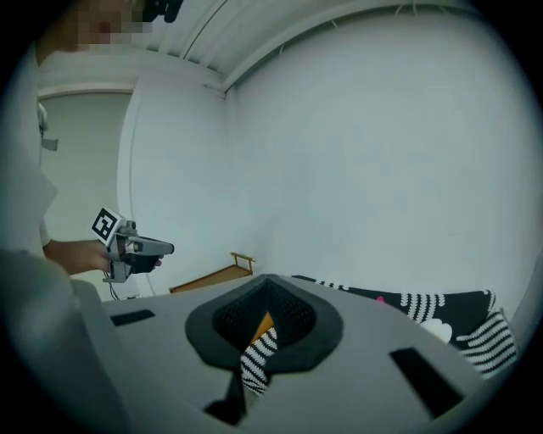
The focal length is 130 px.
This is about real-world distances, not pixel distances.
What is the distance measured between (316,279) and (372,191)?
0.734m

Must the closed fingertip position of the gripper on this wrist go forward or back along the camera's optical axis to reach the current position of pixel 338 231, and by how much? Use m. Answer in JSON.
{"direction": "forward", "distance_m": 0.669}

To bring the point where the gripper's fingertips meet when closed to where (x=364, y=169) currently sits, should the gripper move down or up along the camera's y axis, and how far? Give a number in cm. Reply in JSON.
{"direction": "up", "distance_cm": 31.7}

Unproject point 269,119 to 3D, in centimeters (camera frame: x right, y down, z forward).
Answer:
(-0.2, -85.7, 101.9)

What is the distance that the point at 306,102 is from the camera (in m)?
0.785

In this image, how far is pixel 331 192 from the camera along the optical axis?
78.2 centimetres

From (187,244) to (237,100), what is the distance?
1.752 m

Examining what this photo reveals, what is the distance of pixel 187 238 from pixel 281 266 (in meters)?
0.877

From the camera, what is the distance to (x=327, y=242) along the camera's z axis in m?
0.831

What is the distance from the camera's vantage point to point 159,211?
85.6 cm

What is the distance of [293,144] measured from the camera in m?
0.908

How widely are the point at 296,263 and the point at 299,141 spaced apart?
955 millimetres

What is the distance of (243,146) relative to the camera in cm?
125.7

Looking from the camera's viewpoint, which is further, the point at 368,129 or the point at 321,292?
the point at 368,129

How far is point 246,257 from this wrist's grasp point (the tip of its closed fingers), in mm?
1115

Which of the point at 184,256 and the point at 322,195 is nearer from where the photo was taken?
the point at 322,195

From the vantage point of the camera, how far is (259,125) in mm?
1099

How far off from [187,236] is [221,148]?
0.967 metres

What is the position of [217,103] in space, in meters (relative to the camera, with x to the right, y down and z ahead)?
(-0.638, -1.354, 1.228)

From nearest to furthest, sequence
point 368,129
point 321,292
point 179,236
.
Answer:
point 321,292 → point 368,129 → point 179,236

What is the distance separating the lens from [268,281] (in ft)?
0.322

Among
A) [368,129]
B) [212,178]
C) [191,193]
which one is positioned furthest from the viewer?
[212,178]

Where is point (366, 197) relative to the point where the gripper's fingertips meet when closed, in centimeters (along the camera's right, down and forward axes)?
(57.3, -15.1, 54.1)

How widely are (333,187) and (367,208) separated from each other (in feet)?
0.823

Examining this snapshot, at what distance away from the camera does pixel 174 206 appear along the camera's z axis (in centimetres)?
94.5

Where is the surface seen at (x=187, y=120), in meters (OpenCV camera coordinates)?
(-0.825, -0.941, 0.999)

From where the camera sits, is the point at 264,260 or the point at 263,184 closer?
the point at 263,184
